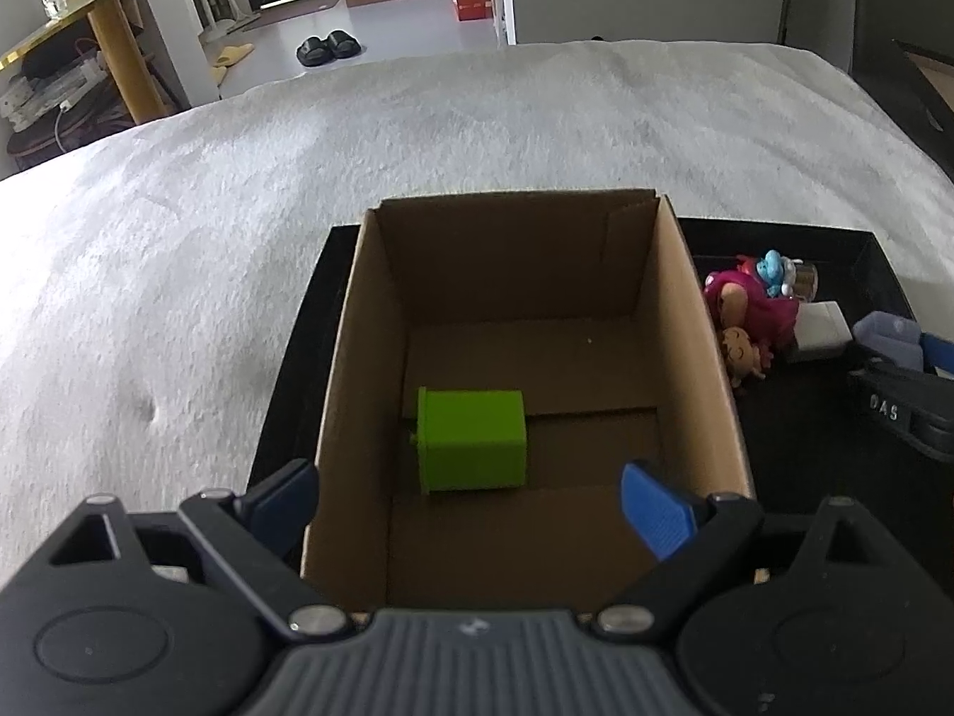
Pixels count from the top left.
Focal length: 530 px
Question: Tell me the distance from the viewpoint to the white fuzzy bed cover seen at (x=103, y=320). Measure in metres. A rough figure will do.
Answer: 0.40 metres.

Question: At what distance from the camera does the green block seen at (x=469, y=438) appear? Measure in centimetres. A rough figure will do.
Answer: 23 centimetres.

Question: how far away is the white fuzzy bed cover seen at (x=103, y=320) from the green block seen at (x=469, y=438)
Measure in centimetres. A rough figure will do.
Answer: 39 centimetres.

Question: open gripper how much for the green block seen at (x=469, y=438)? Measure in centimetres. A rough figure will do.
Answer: 5 centimetres.

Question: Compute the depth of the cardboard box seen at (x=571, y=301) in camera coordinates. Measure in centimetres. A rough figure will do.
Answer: 31 centimetres.

